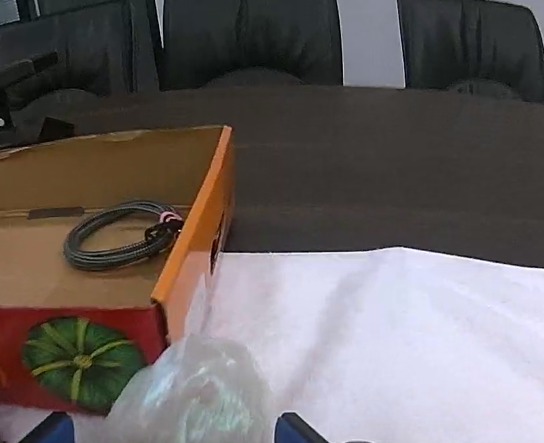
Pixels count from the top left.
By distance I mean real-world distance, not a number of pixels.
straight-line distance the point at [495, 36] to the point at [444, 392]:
140.0 cm
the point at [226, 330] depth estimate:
25.9 cm
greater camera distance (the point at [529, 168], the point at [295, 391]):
The point at [529, 168]
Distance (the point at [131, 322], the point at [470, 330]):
18.3 cm
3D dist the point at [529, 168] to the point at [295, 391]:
42.1 cm
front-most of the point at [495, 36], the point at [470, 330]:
The point at [470, 330]
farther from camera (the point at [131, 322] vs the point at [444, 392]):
The point at [444, 392]
